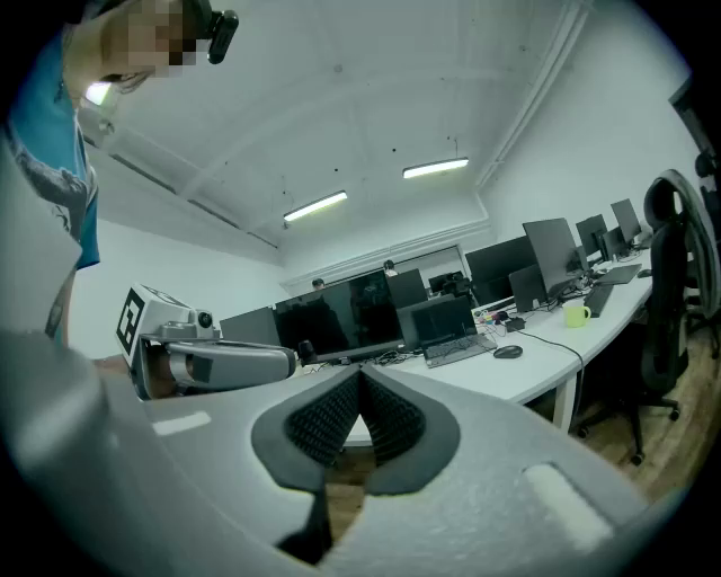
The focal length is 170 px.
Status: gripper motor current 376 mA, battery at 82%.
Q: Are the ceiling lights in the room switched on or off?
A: Switched on
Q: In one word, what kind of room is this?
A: Office
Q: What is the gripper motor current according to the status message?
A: 376 mA
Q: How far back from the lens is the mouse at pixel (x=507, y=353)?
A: About 1.5 ft.
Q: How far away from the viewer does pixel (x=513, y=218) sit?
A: About 8.2 ft.
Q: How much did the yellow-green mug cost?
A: I can't tell the mug's price from a photo.
